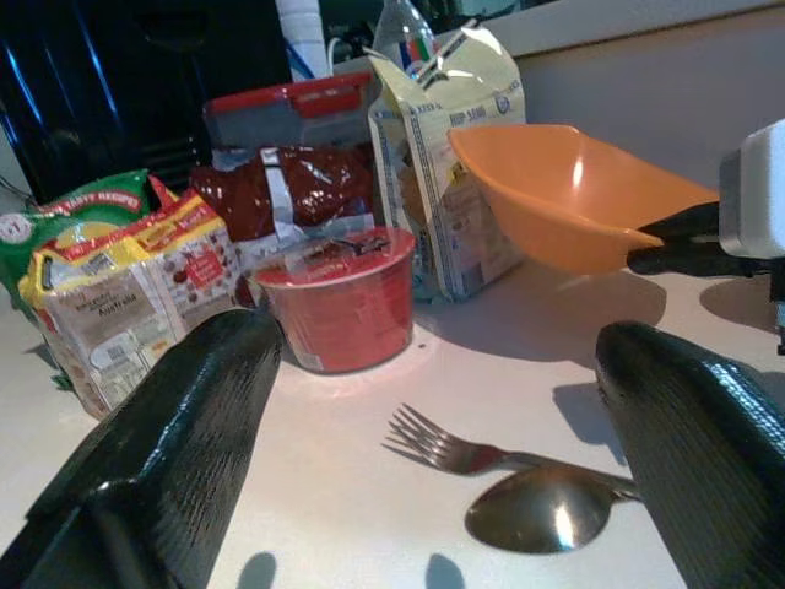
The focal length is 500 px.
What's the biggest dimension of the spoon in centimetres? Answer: 6.3 centimeters
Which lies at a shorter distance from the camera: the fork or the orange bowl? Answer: the fork
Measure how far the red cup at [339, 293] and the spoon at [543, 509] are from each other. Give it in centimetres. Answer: 18.6 centimeters
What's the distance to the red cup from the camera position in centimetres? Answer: 34.3 centimeters
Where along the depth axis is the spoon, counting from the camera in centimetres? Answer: 22.7 centimeters
